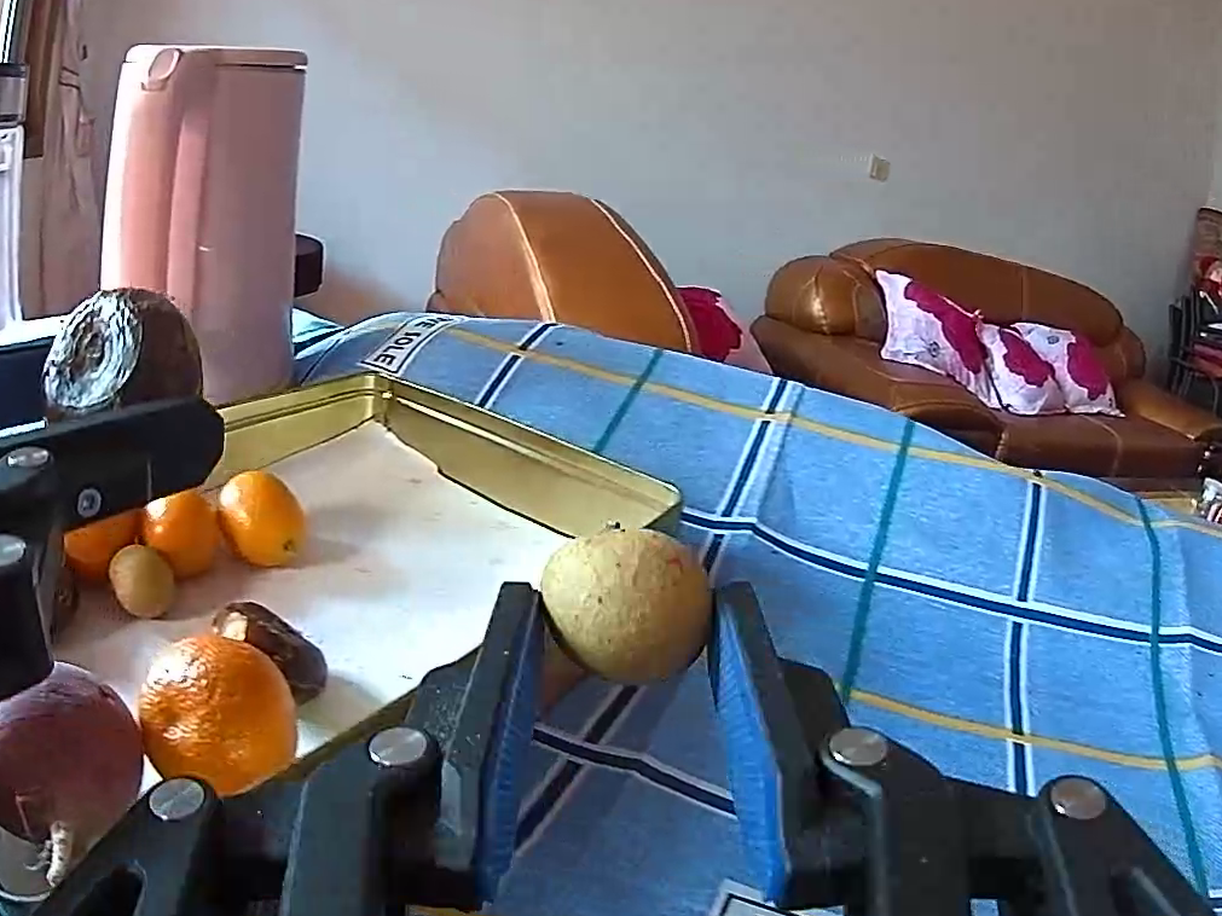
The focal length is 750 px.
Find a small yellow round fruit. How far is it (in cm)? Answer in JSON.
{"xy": [626, 603], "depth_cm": 10.9}
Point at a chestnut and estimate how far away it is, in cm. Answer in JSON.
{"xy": [122, 335], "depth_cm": 12.5}
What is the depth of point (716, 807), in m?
0.208
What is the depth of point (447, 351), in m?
0.455
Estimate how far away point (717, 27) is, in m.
2.400
